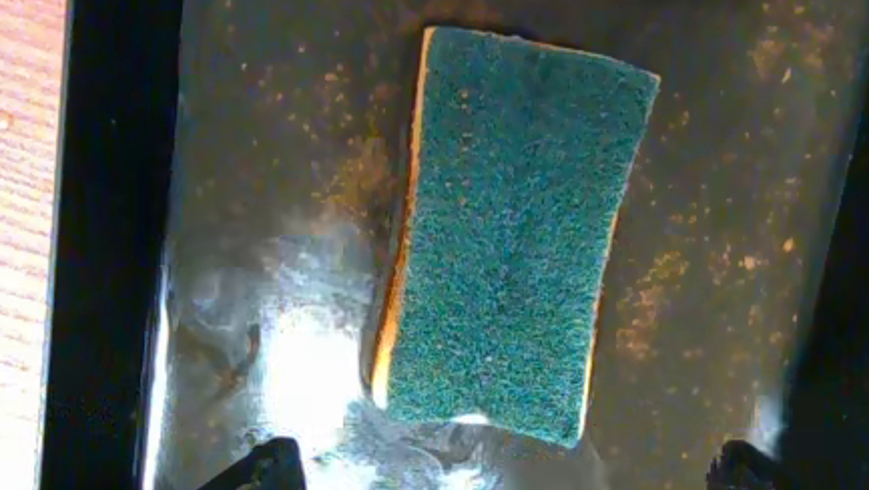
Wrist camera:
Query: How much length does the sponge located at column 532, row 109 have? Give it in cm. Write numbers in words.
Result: Nine centimetres.
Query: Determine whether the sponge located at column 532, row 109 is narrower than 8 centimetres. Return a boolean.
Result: True
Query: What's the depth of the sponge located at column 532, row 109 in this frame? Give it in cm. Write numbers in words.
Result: Fourteen centimetres.
